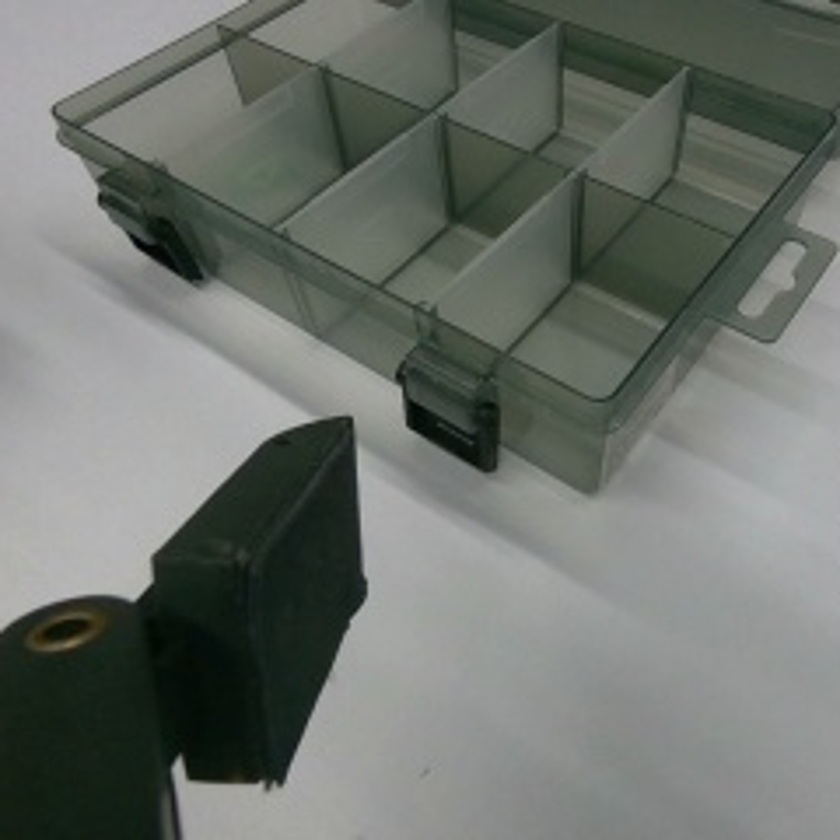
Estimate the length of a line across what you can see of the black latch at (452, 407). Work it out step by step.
Physical size: about 2.8 cm
Edge pixels: (395, 379), (499, 430)
Size in the image = sqrt((499 - 395)^2 + (430 - 379)^2) = 116 px
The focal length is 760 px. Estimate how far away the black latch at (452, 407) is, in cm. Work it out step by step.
Distance = focal length * physical size / size in the image = 760 * 2.8 / 116 = 18.3 cm
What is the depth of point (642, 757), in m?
0.158
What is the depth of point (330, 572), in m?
0.087
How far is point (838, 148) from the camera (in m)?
0.226
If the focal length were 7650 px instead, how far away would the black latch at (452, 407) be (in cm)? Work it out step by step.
Distance = focal length * physical size / size in the image = 7650 * 2.8 / 116 = 184.7 cm
